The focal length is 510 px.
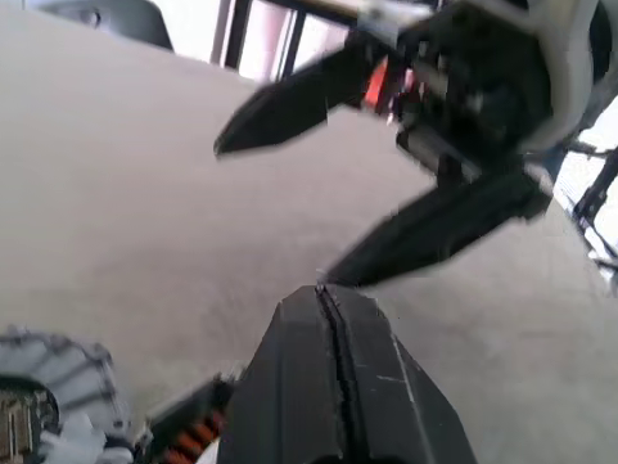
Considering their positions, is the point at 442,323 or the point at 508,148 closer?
the point at 508,148

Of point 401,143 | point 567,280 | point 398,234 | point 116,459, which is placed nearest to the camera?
point 116,459

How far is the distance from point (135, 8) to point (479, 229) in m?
1.014

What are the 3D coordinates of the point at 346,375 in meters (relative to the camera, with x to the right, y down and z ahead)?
(0.005, 0.019, 0.065)

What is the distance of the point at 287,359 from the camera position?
0.067 m

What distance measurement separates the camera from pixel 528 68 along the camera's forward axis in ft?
0.518

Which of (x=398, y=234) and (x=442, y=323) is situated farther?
(x=442, y=323)

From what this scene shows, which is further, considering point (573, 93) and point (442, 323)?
point (442, 323)

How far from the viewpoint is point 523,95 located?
160 mm

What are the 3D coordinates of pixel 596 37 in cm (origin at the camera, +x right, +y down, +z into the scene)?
(8.6, -5.8, 16.0)

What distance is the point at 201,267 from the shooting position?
217 mm

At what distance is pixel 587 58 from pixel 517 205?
0.048m

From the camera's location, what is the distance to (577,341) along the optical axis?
0.821 ft

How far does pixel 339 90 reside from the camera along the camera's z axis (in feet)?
0.700

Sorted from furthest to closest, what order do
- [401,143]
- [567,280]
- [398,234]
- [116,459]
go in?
[567,280], [401,143], [398,234], [116,459]

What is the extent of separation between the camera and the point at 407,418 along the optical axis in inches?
2.39

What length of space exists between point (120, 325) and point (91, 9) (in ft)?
2.953

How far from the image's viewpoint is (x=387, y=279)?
147 mm

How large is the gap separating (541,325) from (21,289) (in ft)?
0.771

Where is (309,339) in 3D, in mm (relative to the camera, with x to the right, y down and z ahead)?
(0, 15, 71)

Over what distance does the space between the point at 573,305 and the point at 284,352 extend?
0.854 feet

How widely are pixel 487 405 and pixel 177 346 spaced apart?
117 mm

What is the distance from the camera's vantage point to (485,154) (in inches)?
6.84
